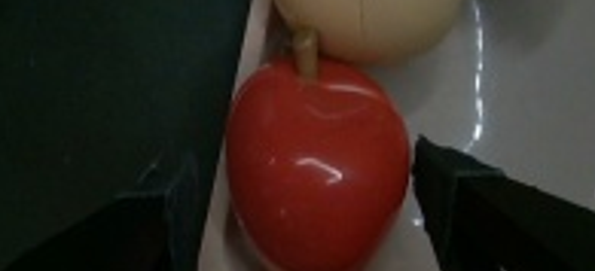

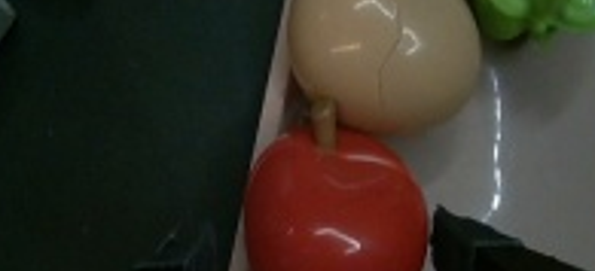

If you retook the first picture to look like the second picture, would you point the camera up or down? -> up
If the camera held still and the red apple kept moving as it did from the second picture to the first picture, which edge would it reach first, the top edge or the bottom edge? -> the top edge
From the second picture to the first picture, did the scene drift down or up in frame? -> up
